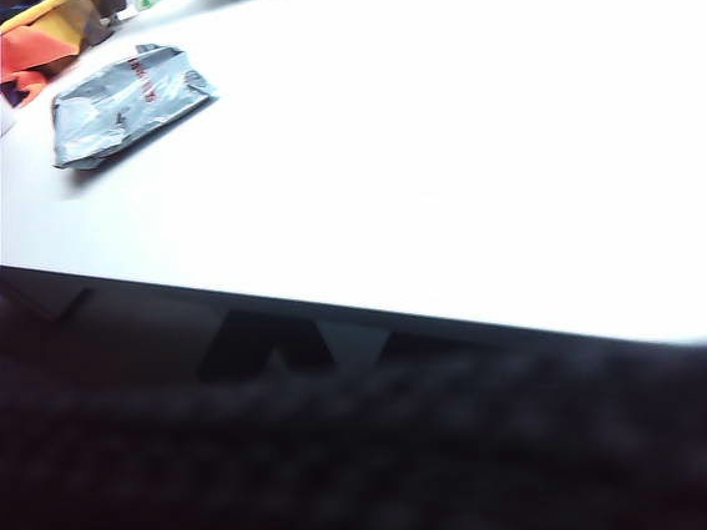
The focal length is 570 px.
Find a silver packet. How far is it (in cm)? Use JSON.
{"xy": [124, 101], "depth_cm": 78.5}
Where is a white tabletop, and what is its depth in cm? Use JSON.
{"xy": [499, 120], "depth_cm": 46.1}
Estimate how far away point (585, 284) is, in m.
0.317
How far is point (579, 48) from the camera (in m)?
0.488
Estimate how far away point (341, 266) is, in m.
0.410
